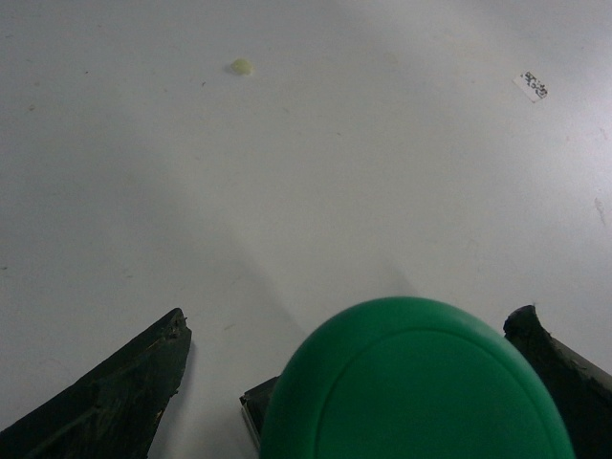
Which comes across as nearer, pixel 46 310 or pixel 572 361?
pixel 572 361

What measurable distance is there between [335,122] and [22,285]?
0.404 feet

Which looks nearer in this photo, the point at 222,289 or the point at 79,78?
the point at 222,289

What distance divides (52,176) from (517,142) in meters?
0.189

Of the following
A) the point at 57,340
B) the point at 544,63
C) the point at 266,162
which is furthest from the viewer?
the point at 544,63

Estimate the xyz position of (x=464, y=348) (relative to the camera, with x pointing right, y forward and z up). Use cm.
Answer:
(2.6, 6.5, -2.0)

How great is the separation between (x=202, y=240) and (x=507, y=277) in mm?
111

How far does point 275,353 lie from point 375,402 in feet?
0.204

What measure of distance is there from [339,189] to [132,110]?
3.32 inches

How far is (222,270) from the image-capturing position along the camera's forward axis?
12.4cm

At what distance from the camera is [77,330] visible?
0.112 metres

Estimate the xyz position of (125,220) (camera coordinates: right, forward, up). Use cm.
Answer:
(-6.1, 12.6, 0.4)

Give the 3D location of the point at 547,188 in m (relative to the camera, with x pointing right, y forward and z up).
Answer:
(0.102, 0.165, 0.019)

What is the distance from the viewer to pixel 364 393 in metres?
0.060

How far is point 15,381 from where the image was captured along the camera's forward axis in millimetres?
105

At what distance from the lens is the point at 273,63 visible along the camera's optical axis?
0.562 feet

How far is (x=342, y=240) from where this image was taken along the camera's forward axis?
13.6 centimetres

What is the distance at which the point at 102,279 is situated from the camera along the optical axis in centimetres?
11.8

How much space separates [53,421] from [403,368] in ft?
0.189

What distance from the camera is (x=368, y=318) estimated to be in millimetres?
67

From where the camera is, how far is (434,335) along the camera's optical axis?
65mm

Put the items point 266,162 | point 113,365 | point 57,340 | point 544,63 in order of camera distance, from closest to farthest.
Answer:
point 113,365
point 57,340
point 266,162
point 544,63
